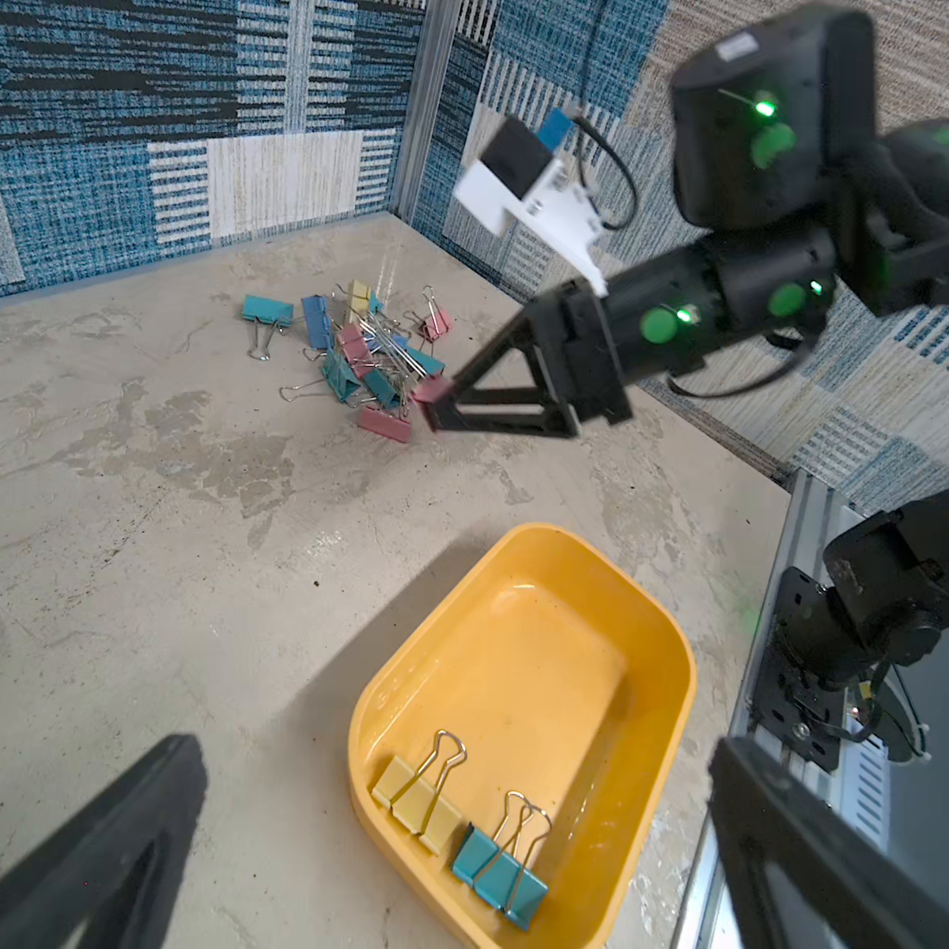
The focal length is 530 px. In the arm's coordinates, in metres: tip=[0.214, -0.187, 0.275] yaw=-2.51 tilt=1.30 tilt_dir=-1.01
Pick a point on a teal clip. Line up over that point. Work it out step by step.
Teal clip: at (489, 867)
Where the gripper would land: below the picture
Gap right in the picture ≈ 0.083 m
Gap up in the picture ≈ 0.037 m
Picture right, in the arm's axes = (cos(yaw), sin(yaw)) = (cos(-2.51), sin(-2.51)) = (-0.807, -0.590)
Picture up, in the arm's axes = (-sin(yaw), cos(yaw)) = (0.590, -0.807)
Move = gap right × picture right + gap up × picture up = 0.083 × (-0.807, -0.590) + 0.037 × (0.590, -0.807) = (-0.045, -0.079) m
New position = tip + move = (0.214, -0.187) + (-0.045, -0.079) = (0.169, -0.266) m
Length of the move = √((-0.045)² + (-0.079)²) = 0.091 m
Lined up already (within 0.02 m)? 0.091 ≥ 0.02, so no
